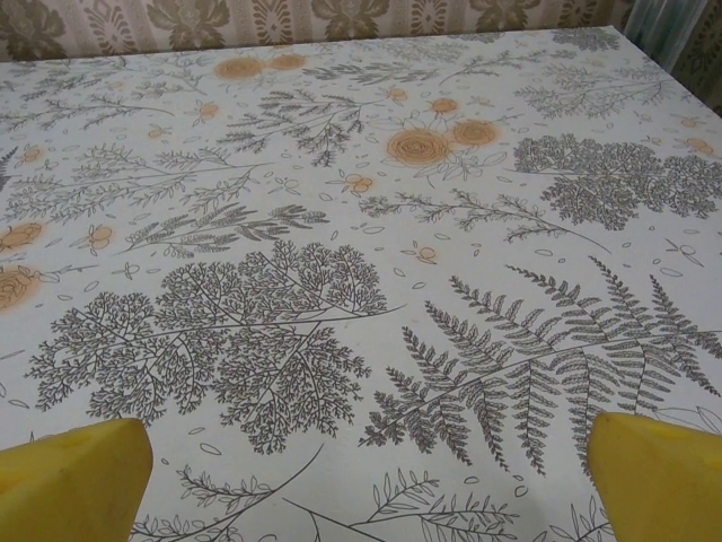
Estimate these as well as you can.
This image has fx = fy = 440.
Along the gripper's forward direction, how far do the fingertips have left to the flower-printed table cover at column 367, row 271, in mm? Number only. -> 127
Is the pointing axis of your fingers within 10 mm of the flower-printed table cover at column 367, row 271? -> no
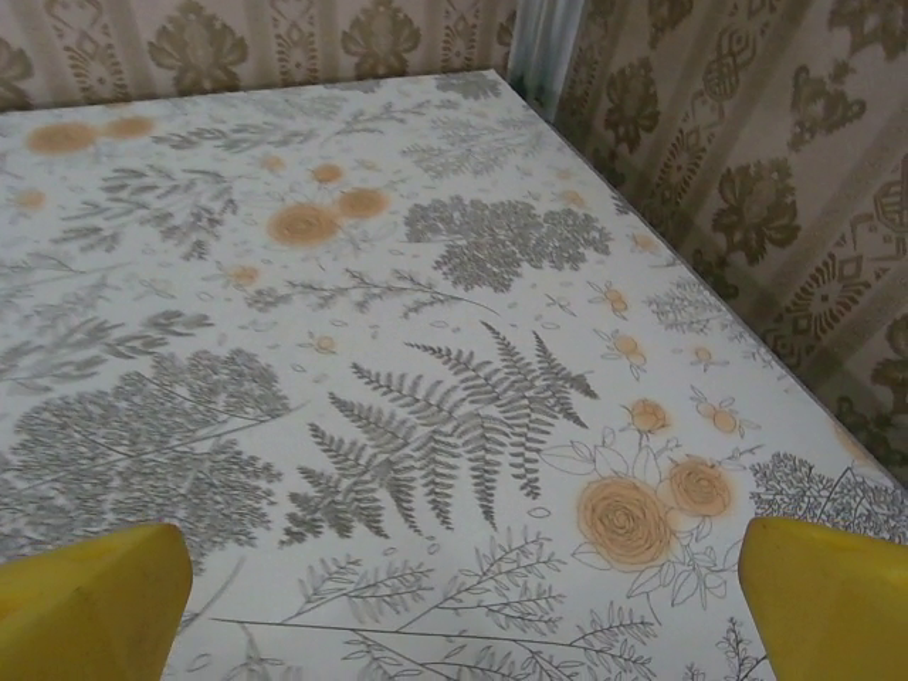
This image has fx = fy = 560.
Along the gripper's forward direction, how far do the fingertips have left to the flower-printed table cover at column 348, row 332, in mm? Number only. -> 187
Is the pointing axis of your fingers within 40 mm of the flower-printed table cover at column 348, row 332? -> no
